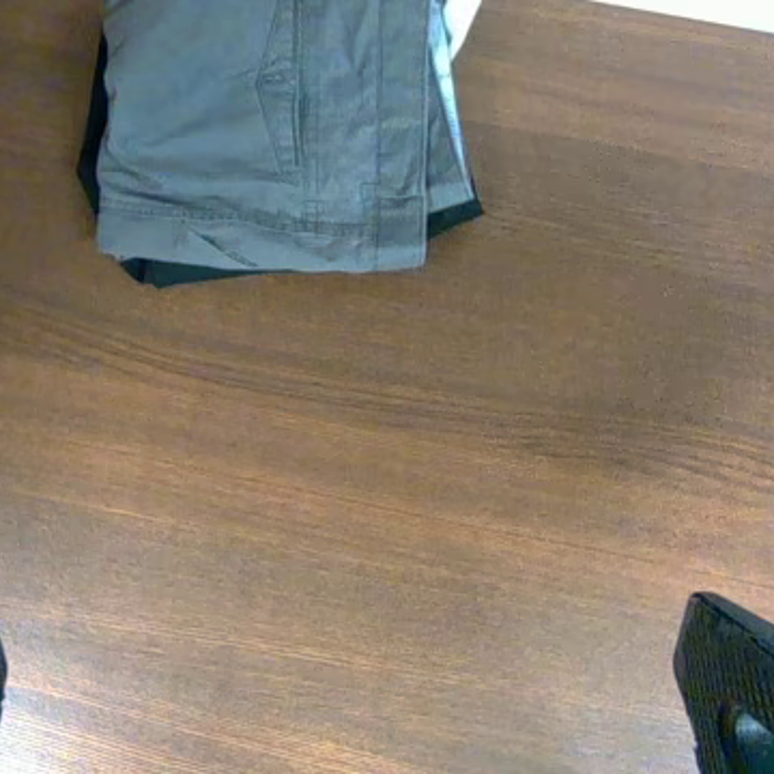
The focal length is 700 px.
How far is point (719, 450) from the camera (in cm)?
52.6
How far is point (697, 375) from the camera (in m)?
0.542
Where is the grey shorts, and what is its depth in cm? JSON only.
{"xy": [284, 164], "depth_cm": 51.9}
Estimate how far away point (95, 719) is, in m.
0.467
